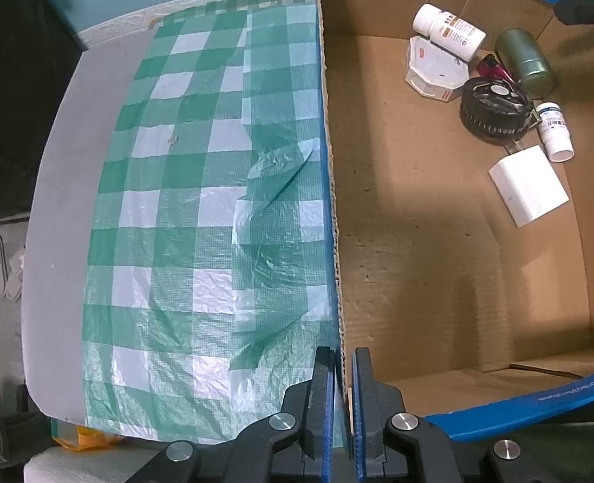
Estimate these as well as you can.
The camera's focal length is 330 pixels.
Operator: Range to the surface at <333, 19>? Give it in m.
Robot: The camera sees the surface at <333, 19> at a depth of 0.248 metres.
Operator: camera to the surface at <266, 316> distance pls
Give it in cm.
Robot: The z-distance from the camera to the surface at <266, 316> is 21.2 centimetres.
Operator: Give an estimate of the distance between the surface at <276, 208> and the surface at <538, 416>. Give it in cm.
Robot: In the real scene, the surface at <276, 208> and the surface at <538, 416> are separated by 19.6 centimetres, point to point.
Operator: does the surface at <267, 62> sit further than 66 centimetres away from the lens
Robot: No
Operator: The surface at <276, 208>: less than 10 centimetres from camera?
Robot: No
